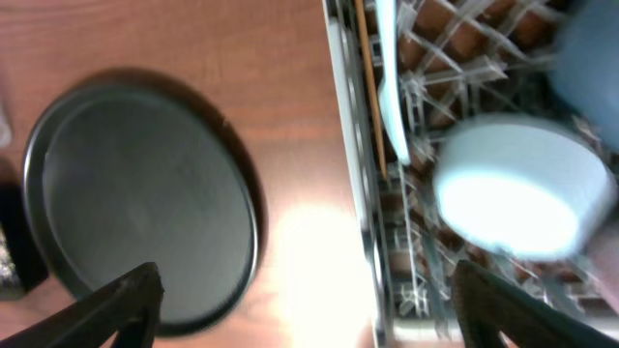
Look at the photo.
<question>how much to nudge the hand left or right for the pebbled round black tray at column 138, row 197
Reply in plain English.</question>
<answer>The left/right gap between the gripper fingers and the pebbled round black tray measures 23.0 centimetres to the left.</answer>
<question>Straight-line distance, gripper fingertips to the white bowl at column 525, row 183? Reply in plain English.</question>
<answer>Measured at the fingertips, my distance to the white bowl is 18.0 centimetres.</answer>
<question>Distance the end effector must still advance to come level with the pebbled round black tray? Reply in plain English.</question>
<answer>Moving straight along its axis, the tool tip reaches the level of the pebbled round black tray after 29.8 centimetres.</answer>
